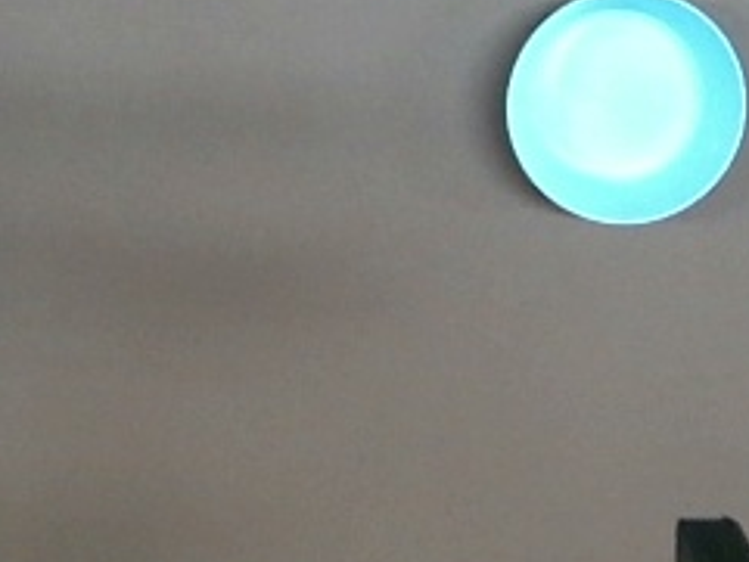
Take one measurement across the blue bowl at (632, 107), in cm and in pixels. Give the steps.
True span ≈ 12.3 cm
Edges: (505, 107), (747, 107)
Apparent span = 747 − 505 = 242 px
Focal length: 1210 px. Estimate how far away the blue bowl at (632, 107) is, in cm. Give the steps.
Distance = focal length × true span / apparent span = 1210 × 12.3 / 242 = 61.5 cm
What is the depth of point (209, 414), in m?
0.667
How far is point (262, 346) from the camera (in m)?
0.661
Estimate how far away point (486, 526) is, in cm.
67.0
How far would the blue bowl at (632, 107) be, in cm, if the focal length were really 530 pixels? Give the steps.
Distance = focal length × true span / apparent span = 530 × 12.3 / 242 = 26.9 cm
